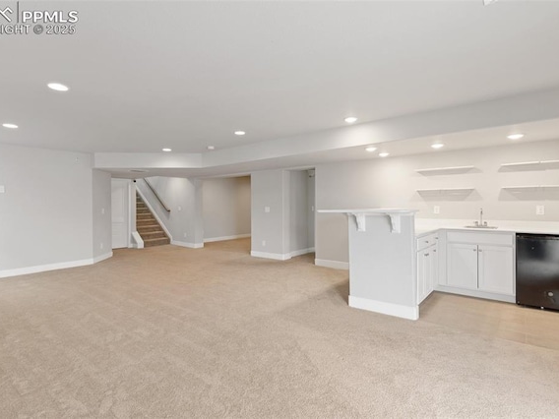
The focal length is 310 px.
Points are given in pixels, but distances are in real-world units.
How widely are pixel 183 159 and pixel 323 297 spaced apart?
171 inches

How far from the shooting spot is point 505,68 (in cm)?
269

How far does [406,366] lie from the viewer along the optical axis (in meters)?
2.42

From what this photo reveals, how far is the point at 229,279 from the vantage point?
5151mm

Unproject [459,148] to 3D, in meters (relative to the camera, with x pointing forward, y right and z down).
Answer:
(4.63, 2.63, -0.90)

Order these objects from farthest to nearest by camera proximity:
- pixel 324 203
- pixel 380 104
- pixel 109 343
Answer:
pixel 324 203 > pixel 380 104 > pixel 109 343

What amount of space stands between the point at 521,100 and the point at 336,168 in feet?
10.5

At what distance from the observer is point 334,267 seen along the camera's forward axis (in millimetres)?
6159

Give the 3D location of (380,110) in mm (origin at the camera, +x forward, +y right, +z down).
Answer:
(3774, 1212, -1192)

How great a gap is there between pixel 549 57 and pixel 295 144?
319 centimetres

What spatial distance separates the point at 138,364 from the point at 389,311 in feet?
8.61

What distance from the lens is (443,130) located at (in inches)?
147

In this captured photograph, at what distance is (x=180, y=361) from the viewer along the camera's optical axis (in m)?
2.47

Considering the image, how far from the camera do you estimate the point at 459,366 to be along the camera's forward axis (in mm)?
2421

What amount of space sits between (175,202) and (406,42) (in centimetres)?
895

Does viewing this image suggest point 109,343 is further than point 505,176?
No

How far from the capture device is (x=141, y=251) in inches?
333

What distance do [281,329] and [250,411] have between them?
4.06 feet

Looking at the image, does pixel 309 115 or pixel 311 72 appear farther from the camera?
pixel 309 115

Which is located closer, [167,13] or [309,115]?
[167,13]

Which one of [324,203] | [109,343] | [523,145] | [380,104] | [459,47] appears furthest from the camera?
[324,203]

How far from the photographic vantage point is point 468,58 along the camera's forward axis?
2.51 meters

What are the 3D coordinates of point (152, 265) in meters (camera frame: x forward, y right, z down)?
(6.48, -2.71, 1.18)
